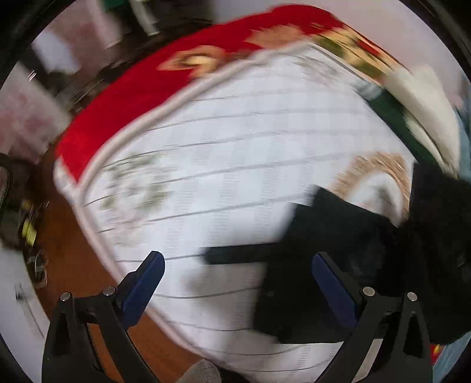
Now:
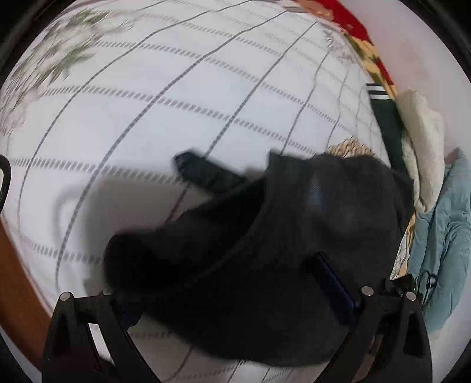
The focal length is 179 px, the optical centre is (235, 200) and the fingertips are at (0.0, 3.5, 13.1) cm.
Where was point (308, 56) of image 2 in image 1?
[295, 109]
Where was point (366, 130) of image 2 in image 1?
[369, 138]
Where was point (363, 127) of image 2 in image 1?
[366, 138]
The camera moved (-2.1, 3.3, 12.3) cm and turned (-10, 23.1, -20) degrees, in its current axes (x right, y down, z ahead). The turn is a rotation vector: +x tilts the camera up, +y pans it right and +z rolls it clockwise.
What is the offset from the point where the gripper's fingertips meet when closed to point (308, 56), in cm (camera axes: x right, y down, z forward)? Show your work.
Same point in image 1: (295, 109)
Lens distortion: too large to triangulate
Depth by eye ≈ 16.7 cm
Right of the camera ≈ 9.8 cm
Down from the camera ≈ -19.4 cm
From the fingertips = (right, down, depth) - fingertips = (9.8, -19.4, 16.7) - (0.0, 3.5, 13.1) = (9.8, -22.9, 3.6) cm
Would the fingertips close on that exact spot? no
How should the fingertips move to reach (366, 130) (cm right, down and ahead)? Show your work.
Same point in image 1: (369, 138)
Lens distortion: too large to triangulate
Depth by eye ≈ 21.2 cm
Right of the camera ≈ 20.8 cm
Down from the camera ≈ -11.1 cm
From the fingertips = (right, down, depth) - fingertips = (20.8, -11.1, 21.2) - (0.0, 3.5, 13.1) = (20.8, -14.6, 8.1) cm
Would the fingertips close on that exact spot? no
